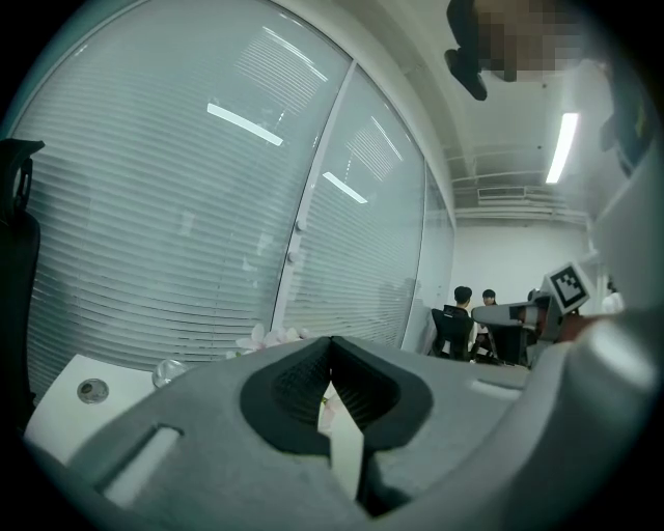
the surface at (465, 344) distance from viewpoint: 4 ft
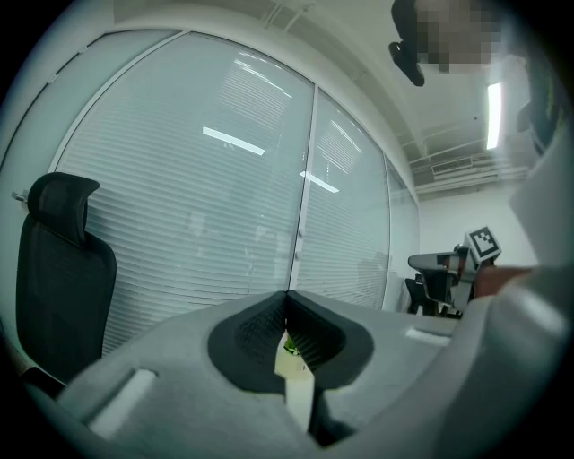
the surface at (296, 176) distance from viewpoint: 2 ft
